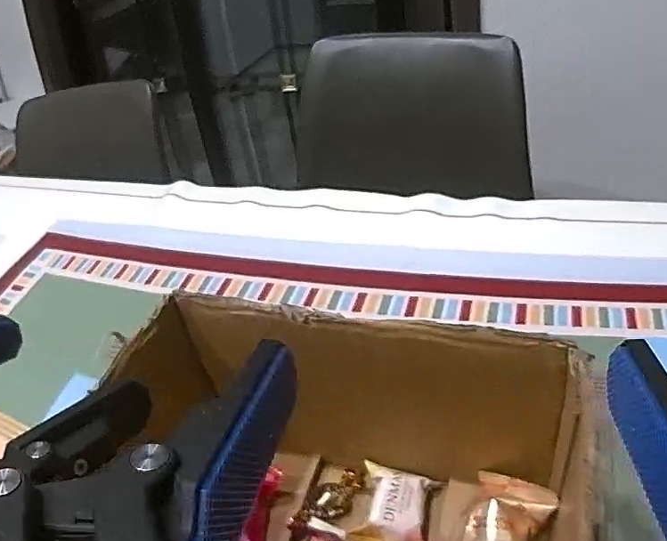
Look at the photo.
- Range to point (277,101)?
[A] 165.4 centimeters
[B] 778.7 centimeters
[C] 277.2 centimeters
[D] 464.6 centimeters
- A
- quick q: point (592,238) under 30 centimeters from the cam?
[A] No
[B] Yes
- A
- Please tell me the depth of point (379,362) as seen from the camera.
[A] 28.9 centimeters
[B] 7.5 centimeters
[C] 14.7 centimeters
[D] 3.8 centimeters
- A
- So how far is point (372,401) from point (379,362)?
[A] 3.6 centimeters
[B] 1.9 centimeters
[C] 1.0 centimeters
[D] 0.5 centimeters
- A
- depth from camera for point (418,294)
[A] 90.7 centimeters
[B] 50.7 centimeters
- B
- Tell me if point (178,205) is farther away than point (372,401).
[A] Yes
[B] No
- A
